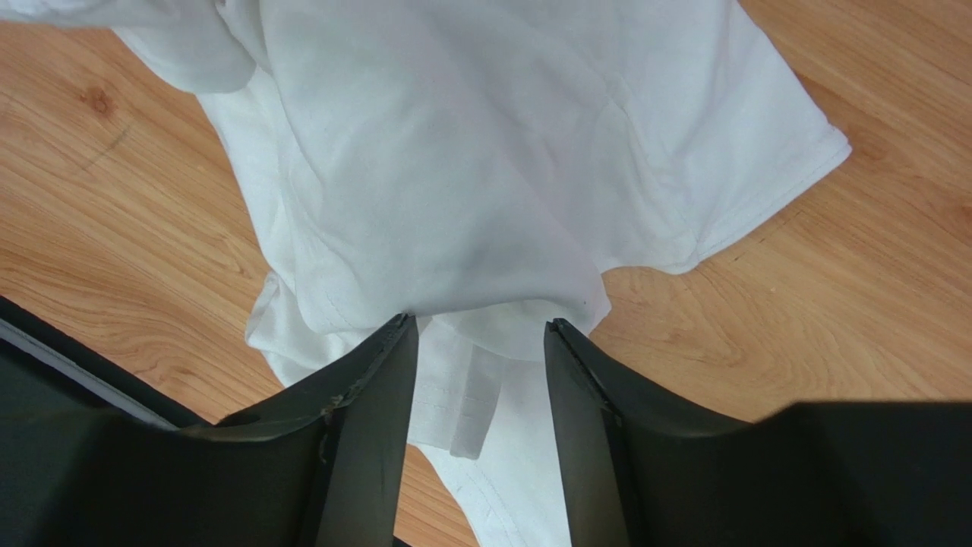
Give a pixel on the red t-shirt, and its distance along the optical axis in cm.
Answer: not visible
How far apart sideways are the gripper tips and the white t-shirt located at x=457, y=170, and in what direction (cm)?
Answer: left 0.6
